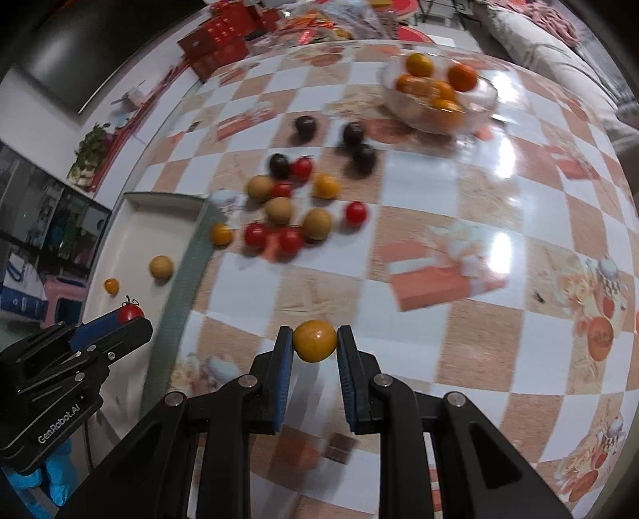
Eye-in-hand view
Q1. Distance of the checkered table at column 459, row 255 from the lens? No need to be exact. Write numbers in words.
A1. Sixteen centimetres.

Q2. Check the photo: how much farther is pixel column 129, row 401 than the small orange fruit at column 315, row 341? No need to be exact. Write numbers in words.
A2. Ten centimetres.

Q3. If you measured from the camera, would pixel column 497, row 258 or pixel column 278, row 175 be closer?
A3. Pixel column 497, row 258.

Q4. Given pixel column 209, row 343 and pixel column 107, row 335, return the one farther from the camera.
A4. Pixel column 209, row 343.

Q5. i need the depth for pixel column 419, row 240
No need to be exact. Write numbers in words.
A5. Eighteen centimetres.

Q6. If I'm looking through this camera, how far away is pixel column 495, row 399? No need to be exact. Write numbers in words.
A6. Twelve centimetres.

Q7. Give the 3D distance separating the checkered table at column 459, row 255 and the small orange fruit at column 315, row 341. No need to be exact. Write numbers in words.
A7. Thirteen centimetres.

